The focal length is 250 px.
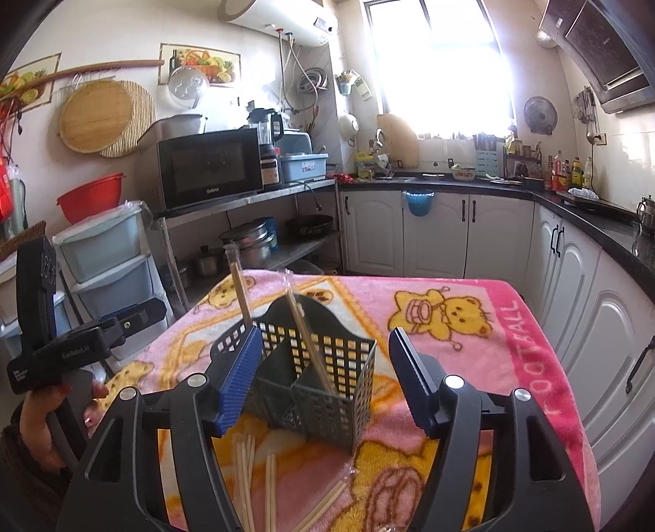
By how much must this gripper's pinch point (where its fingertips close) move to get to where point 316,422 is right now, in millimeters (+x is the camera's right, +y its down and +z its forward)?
(-10, 128, 104)

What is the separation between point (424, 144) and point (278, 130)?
1.217m

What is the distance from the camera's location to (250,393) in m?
0.265

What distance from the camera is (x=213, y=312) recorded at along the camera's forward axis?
565mm

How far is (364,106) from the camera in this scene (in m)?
1.791

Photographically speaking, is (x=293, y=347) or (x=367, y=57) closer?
(x=293, y=347)

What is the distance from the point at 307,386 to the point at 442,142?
6.601 ft

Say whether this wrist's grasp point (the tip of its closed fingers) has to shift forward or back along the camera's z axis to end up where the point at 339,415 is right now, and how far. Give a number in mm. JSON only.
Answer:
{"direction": "forward", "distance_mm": 81}

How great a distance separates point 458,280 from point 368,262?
3.848 feet

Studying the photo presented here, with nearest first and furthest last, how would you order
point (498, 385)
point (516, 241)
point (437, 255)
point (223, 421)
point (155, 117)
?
point (223, 421) → point (498, 385) → point (155, 117) → point (516, 241) → point (437, 255)

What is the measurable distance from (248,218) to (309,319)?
4.454ft

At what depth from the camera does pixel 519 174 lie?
1.271m

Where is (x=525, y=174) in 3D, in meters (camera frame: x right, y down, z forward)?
(1.398, -0.660, 1.239)

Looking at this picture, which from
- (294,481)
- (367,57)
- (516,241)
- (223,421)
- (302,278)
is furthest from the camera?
(367,57)

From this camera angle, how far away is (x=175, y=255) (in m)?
1.099

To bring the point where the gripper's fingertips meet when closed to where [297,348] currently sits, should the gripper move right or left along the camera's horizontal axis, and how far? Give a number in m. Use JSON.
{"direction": "left", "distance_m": 0.035}

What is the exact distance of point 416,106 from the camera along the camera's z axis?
1667mm

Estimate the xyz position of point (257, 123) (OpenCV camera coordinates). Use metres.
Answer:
(-0.336, -0.725, 1.071)

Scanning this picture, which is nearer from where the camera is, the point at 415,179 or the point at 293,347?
the point at 293,347

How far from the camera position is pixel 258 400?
0.858ft

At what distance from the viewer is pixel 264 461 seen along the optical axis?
22.5cm

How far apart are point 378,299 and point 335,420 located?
35.9 centimetres

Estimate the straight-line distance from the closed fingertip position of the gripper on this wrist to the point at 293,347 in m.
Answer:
0.183

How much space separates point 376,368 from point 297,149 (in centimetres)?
163.0

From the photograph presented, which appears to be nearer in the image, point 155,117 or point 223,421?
point 223,421

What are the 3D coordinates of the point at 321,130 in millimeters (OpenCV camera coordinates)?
(-28, -1091, 1762)

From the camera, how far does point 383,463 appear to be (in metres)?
0.212
